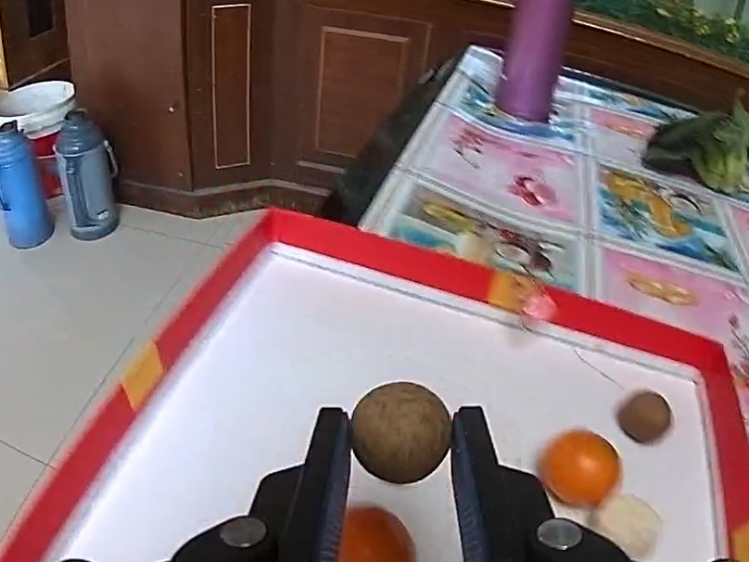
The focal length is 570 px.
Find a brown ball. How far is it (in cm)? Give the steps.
Position in the image: (399, 423)
Opposite edges: (400, 382), (400, 483)
Apparent span = 483 − 382 = 101 px
True span ≈ 2.1 cm
Depth = focal length × true span ÷ apparent span = 570 × 2.1 ÷ 101 = 11.9 cm
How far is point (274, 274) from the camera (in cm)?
30.4
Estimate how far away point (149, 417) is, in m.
0.22
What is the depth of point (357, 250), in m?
0.31
